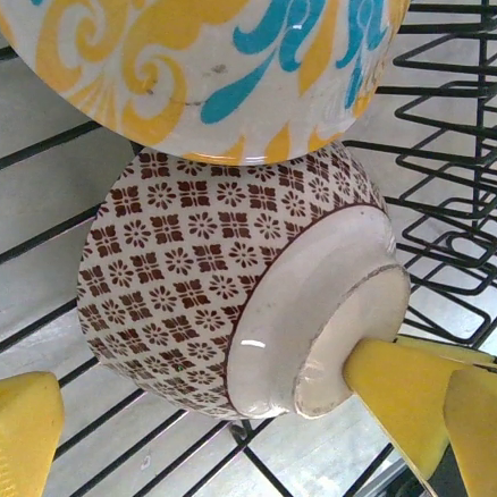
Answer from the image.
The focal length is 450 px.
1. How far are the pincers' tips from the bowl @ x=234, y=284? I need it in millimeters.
Close to 29 mm.
